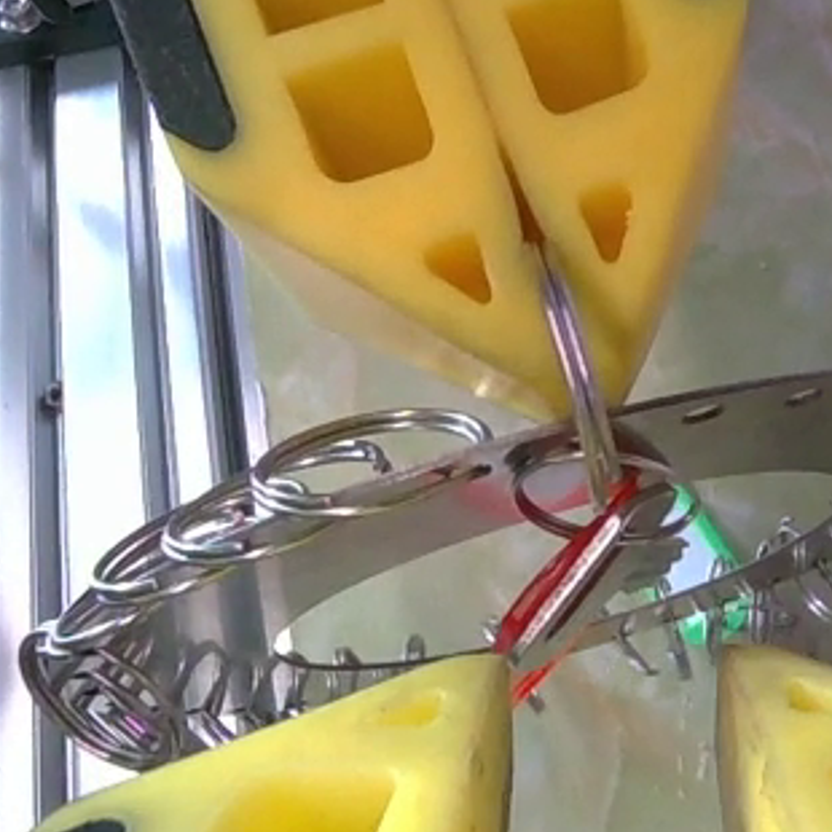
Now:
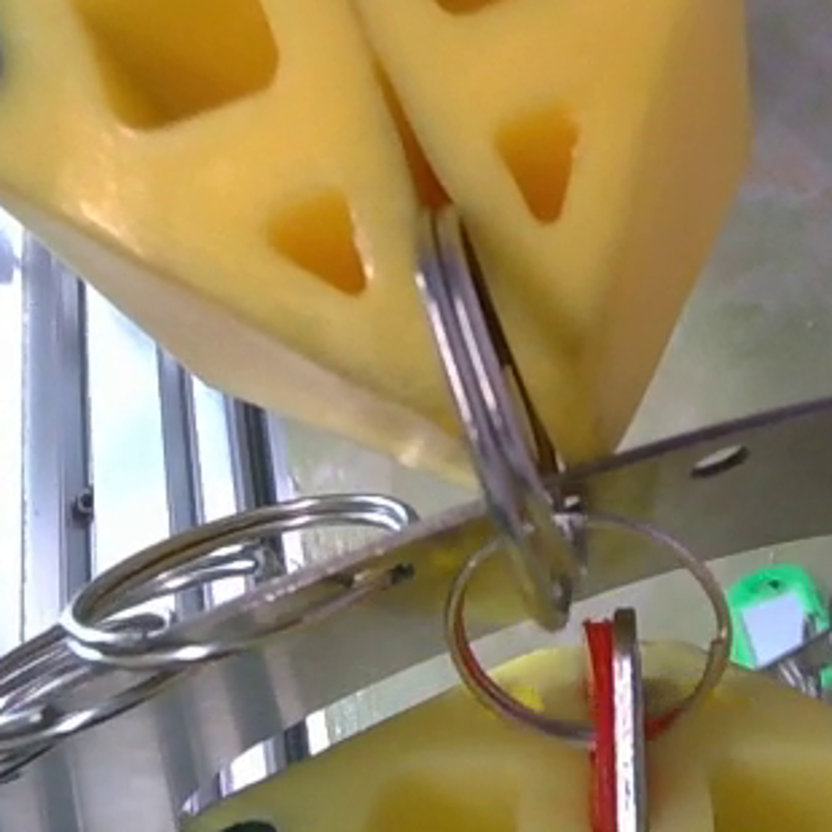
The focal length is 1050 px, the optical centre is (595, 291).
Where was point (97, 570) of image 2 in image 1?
[66, 461]
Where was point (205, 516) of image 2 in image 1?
[173, 415]
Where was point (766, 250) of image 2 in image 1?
[725, 193]
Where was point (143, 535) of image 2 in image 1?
[112, 430]
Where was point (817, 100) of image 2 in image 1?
[782, 52]
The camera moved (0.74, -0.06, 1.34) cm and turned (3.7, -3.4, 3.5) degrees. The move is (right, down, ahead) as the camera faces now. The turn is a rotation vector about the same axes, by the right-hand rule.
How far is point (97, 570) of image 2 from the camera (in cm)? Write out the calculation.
Same point in image 1: (66, 461)
Lens distortion: small
Without the rotation = (66, 461) rotated by (-3.7, 3.4, -3.5) degrees = (149, 556)
Disparity in x = 149 - 97 = 52 px
Pixels from centre = 149 - 595 = -446 px
Depth = (focal length × move right - pixels from centre × move ahead) / disparity = (1050 × 0.74 - (-446) × 1.34) / 52 = (777 - (-597.64)) / 52 = 1374.64 / 52 = 26.4 cm
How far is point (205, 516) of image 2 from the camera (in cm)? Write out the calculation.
Same point in image 1: (173, 415)
Lens distortion: small
Without the rotation = (173, 415) rotated by (-3.7, 3.4, -3.5) degrees = (250, 504)
Disparity in x = 250 - 205 = 45 px
Pixels from centre = 250 - 595 = -345 px
Depth = (focal length × move right - pixels from centre × move ahead) / disparity = (1050 × 0.74 - (-345) × 1.34) / 45 = (777 - (-462.3)) / 45 = 1239.3 / 45 = 27.5 cm
